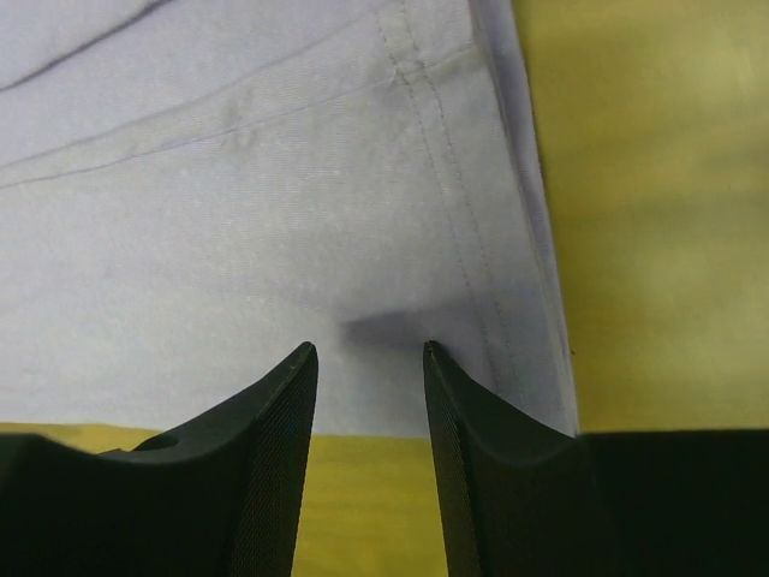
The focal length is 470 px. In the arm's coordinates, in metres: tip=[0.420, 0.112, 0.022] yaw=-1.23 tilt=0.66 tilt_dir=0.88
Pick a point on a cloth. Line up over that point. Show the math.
Cloth: at (233, 186)
Going straight down, the gripper lands at: (379, 342)
Offset right in the picture ~ -0.050 m
Offset up in the picture ~ 0.050 m
Picture right, in the arm's axes = (cos(yaw), sin(yaw)) = (cos(-1.23), sin(-1.23)) = (0.334, -0.942)
Picture up, in the arm's axes = (-sin(yaw), cos(yaw)) = (0.942, 0.334)
Move = offset right * picture right + offset up * picture up = -0.050 * (0.334, -0.942) + 0.050 * (0.942, 0.334) = (0.030, 0.064) m
Target = tip + move = (0.420, 0.112) + (0.030, 0.064) = (0.450, 0.176) m
Distance to move = sqrt(0.030**2 + 0.064**2) = 0.071 m
Lined up before the move (within 0.02 m)? 0.071 >= 0.02, so no
